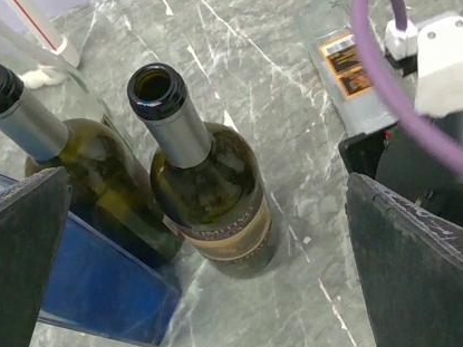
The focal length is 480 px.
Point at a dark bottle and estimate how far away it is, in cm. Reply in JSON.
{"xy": [78, 145], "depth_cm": 32.0}
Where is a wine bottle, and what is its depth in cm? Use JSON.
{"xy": [202, 172], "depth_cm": 30.0}
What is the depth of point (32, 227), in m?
0.122
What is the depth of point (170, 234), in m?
0.462
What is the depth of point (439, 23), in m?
0.309
